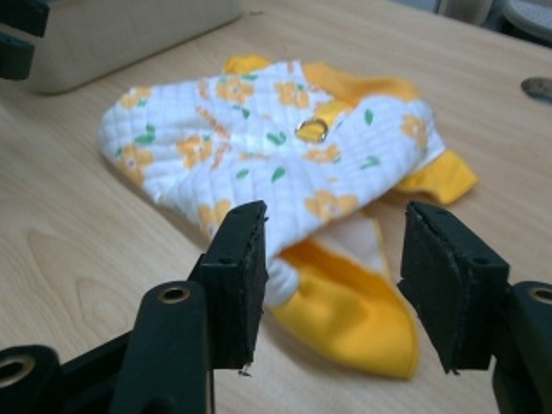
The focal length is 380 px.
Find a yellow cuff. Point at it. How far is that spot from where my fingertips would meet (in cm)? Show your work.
Where the fingertips would meet: at (332, 228), depth ≈ 11.2 cm
Yellow cuff: at (444, 178), depth ≈ 24.9 cm
Ahead = object depth - fingertip depth = 24.9 - 11.2 = 13.7 cm
Right of the fingertips ≈ 8.5 cm
Down from the fingertips ≈ -2.5 cm
Distance = √(ahead² + right² + down²) = √(13.7² + 8.5² + (-2.5)²) = 16.3 cm
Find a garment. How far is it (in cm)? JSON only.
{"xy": [213, 142], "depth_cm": 25.7}
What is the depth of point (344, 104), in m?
0.288
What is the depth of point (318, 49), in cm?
39.3
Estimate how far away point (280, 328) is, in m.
0.193
